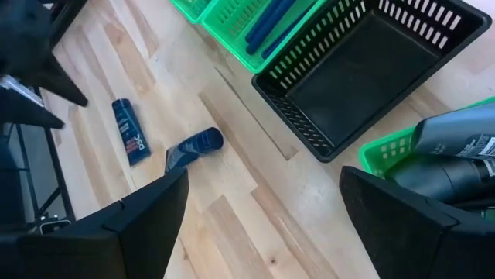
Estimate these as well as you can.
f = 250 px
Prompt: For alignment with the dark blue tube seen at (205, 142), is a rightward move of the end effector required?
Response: no

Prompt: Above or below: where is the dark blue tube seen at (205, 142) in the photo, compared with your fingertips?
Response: above

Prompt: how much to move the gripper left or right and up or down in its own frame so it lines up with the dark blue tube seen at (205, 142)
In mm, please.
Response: left 58 mm and down 54 mm

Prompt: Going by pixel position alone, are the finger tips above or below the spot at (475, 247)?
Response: above

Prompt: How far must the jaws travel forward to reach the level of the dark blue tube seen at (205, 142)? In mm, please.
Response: roughly 181 mm

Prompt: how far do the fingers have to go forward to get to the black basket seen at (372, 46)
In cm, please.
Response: roughly 17.6 cm

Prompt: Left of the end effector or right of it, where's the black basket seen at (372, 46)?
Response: right

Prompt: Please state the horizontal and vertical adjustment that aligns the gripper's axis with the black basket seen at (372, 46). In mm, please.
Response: right 119 mm and up 54 mm

